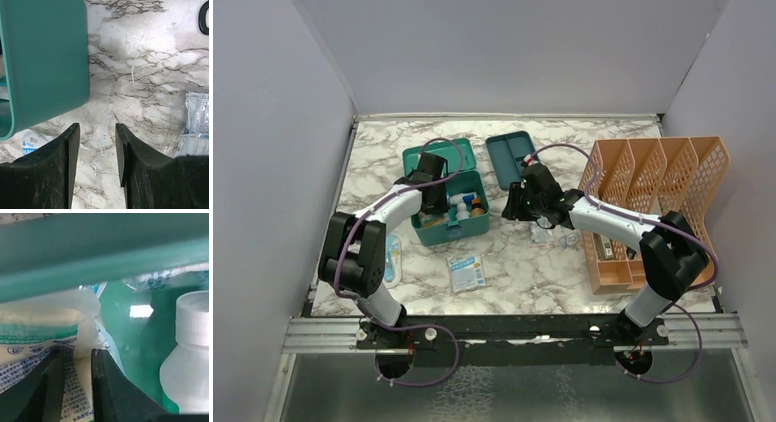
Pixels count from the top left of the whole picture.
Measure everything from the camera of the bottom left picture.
Prompt: What depth would a depth sensor at the camera report for the surface at <4, 381>? Use a full sentence.
Response: From the viewpoint of this photo, the surface at <4, 381> is 13.4 cm away.

Prompt: How far does the camera sit from the surface at <19, 328>? Use a full sentence.
Response: The surface at <19, 328> lies at roughly 12.9 cm from the camera.

Prompt: The surface at <27, 339> vs the surface at <133, 396>: is the first one farther from the camera?
Response: yes

Prompt: Out of the surface at <29, 320> and the surface at <137, 348>, which is closer in? Use a full sentence.
Response: From the camera's viewpoint, the closer of the surface at <29, 320> and the surface at <137, 348> is the surface at <29, 320>.

Prompt: Work out how far the surface at <19, 328> is from the surface at <196, 410>. Use a full sentence.
Response: A string stretched from the surface at <19, 328> to the surface at <196, 410> would measure 8.6 cm.

